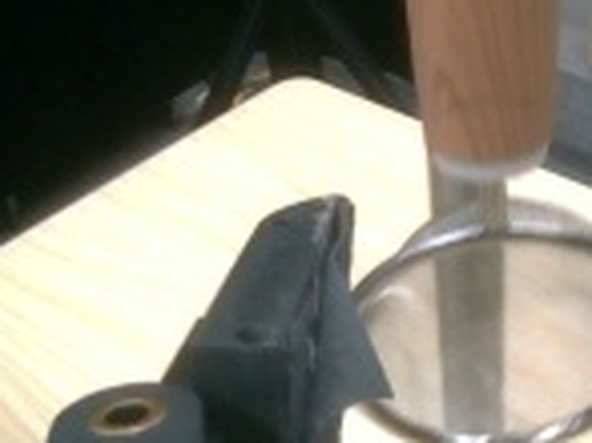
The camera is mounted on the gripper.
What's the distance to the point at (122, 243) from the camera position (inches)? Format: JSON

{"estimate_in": 22.8}

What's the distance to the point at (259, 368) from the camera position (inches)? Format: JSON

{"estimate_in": 2.8}

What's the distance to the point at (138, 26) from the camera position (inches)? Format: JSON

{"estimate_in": 61.4}

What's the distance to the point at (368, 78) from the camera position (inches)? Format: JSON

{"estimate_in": 63.9}

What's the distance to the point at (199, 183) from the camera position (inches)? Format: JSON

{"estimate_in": 24.2}

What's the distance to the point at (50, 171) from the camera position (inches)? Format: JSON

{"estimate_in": 62.2}

